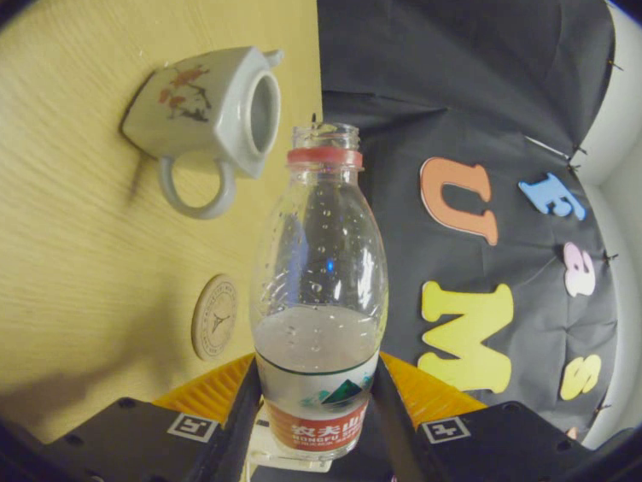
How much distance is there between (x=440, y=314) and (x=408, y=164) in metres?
0.526

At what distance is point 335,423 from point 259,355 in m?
0.055

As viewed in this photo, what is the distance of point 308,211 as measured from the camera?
3.98 inches

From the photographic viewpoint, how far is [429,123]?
0.925 m

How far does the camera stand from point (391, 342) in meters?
0.584

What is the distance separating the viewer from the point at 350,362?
3.92 inches

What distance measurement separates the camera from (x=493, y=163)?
88.0 centimetres

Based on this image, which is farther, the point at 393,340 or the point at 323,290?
the point at 393,340

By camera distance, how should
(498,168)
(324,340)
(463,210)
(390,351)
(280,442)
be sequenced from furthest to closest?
(498,168), (463,210), (390,351), (280,442), (324,340)

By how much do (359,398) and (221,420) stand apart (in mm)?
64

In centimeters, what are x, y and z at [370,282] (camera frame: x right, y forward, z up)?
(1.9, 10.3, -1.8)

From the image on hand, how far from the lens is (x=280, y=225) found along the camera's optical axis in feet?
0.340

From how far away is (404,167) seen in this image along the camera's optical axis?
80.8cm

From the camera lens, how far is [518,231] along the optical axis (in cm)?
75.8

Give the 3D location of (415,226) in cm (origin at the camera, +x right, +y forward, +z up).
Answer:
(25.9, 72.0, 4.3)

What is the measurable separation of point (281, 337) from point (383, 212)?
26.41 inches

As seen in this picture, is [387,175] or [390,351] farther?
[387,175]
